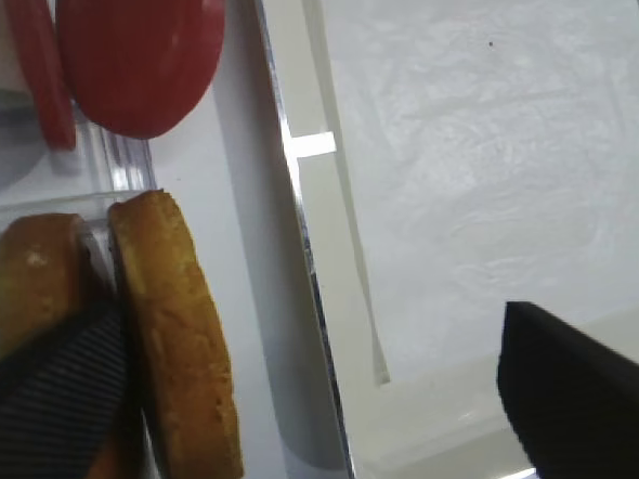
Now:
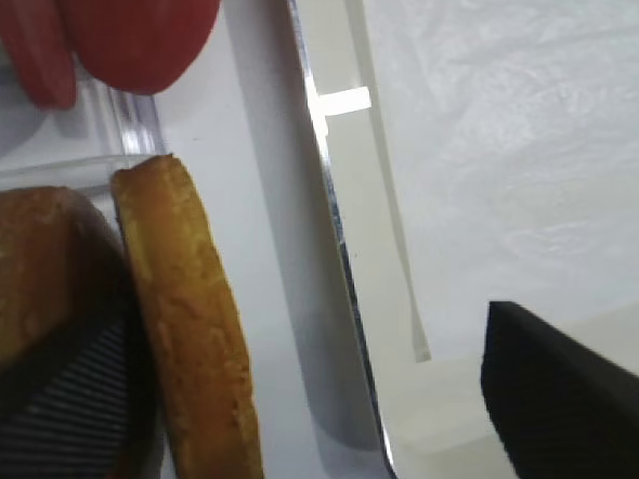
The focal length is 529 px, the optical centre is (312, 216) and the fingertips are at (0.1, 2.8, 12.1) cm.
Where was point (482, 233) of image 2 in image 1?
[434, 266]
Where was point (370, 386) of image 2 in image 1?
[337, 405]
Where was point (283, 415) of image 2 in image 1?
[254, 436]
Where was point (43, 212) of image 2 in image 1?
[67, 232]
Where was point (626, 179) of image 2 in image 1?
[555, 220]
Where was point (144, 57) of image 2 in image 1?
[147, 105]
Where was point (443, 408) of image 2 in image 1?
[402, 427]
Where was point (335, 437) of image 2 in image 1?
[301, 457]
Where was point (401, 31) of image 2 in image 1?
[362, 89]
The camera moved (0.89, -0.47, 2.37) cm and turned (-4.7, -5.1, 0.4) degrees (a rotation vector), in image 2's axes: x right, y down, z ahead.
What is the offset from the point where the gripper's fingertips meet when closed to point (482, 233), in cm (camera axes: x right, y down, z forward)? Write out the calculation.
Same point in image 1: (434, 266)
Lens distortion: small
With the camera's turn undone = (434, 266) rotated by (4.7, 5.1, -0.4) degrees = (484, 222)
Disparity in y = 222 - 233 = -11 px
Pixels from centre = 222 - 216 = 6 px
Depth = (focal length * move down - pixels from centre * move ahead) / disparity = (529 * (-0.47) - 6 * 2.37) / (-11) = (-248.63 - 14.22) / (-11) = -262.85 / (-11) = 23.9 cm
Right of the camera = (x - centre x) * depth / focal length = (482 - 312) * 23.9 / 529 = 7.7 cm
Down from the camera = (y - centre y) * depth / focal length = (233 - 216) * 23.9 / 529 = 0.8 cm
Offset = (right, down, depth) - fingertips = (7.7, 0.8, 23.9) - (0.1, 2.8, 12.1) = (7.6, -2.0, 11.8) cm
Is that point where the fingertips would close? no
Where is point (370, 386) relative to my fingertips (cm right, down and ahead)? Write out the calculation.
Same point in image 1: (337, 405)
Lens distortion: small
With the camera's turn undone = (337, 405) rotated by (4.7, 5.1, -0.4) degrees = (384, 358)
Disparity in y = 358 - 386 = -28 px
Pixels from centre = 358 - 216 = 142 px
Depth = (focal length * move down - pixels from centre * move ahead) / disparity = (529 * (-0.47) - 142 * 2.37) / (-28) = (-248.63 - 336.54) / (-28) = -585.17 / (-28) = 20.9 cm
Right of the camera = (x - centre x) * depth / focal length = (370 - 312) * 20.9 / 529 = 2.3 cm
Down from the camera = (y - centre y) * depth / focal length = (386 - 216) * 20.9 / 529 = 6.7 cm
Offset = (right, down, depth) - fingertips = (2.3, 6.7, 20.9) - (0.1, 2.8, 12.1) = (2.2, 3.9, 8.8) cm
Is that point where the fingertips would close? no
